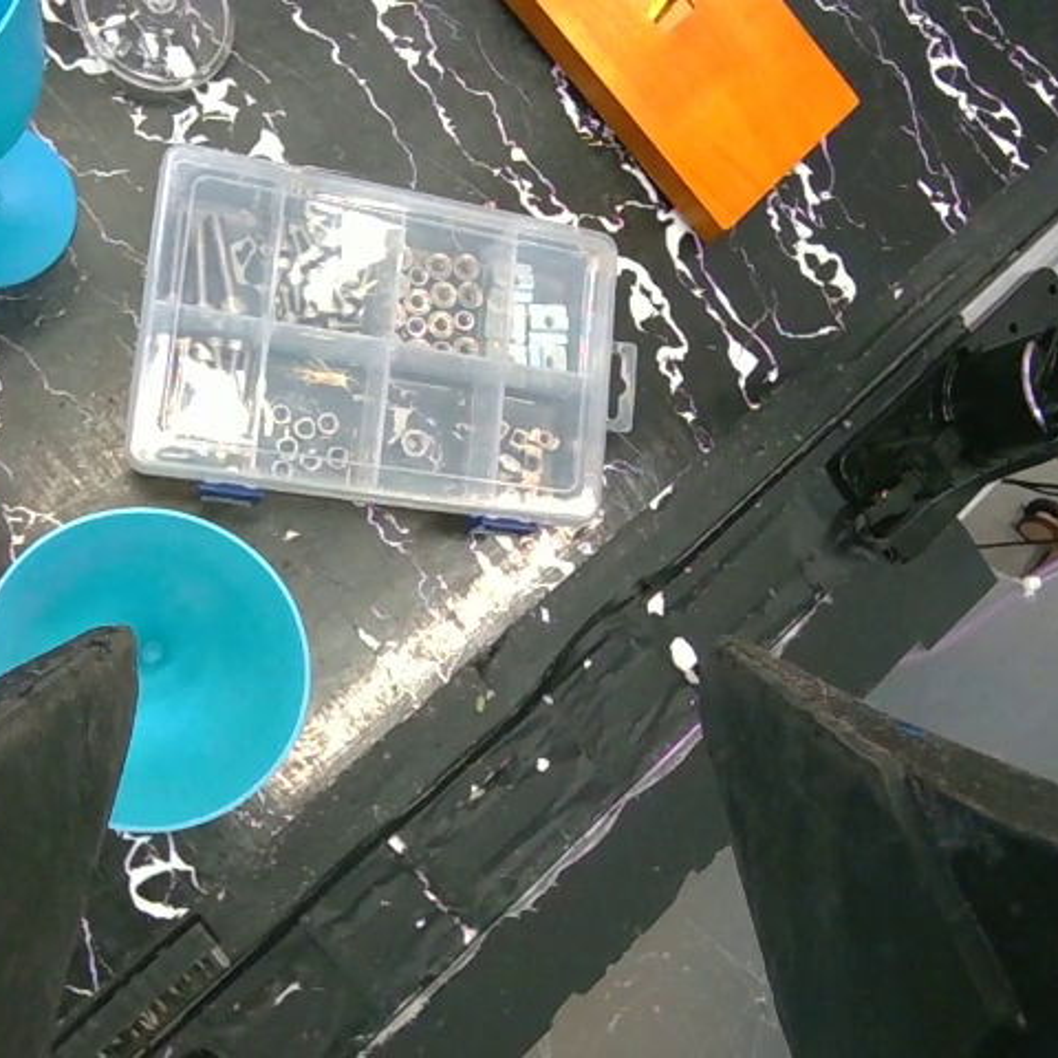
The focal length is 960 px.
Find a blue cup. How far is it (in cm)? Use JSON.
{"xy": [139, 567], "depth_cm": 27.9}
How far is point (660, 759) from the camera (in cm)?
46.4
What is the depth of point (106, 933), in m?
0.390
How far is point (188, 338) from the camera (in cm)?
37.7
